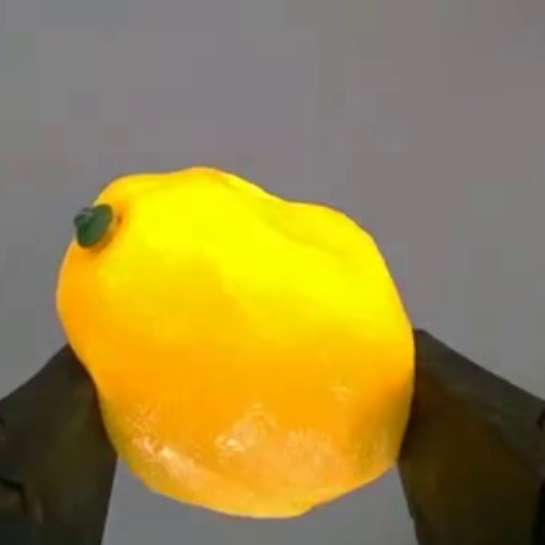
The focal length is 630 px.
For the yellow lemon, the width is 4.7 centimetres.
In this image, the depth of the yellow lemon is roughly 8.7 centimetres.
